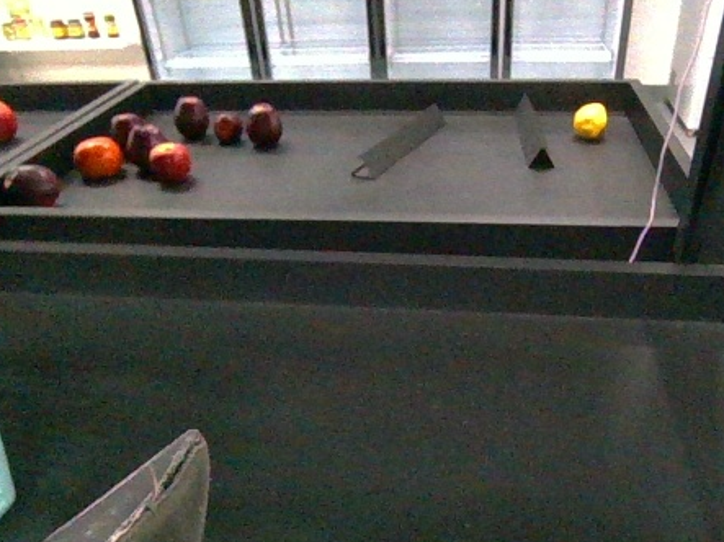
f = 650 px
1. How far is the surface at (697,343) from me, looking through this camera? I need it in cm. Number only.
75.0
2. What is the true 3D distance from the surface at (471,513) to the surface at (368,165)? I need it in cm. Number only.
84.0
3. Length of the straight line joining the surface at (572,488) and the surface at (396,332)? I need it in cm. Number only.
30.8
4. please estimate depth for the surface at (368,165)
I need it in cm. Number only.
128.4
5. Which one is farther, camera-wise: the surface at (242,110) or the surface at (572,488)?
surface at (242,110)
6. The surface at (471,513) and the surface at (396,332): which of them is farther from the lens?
surface at (396,332)
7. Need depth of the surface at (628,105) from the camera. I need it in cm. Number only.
148.4
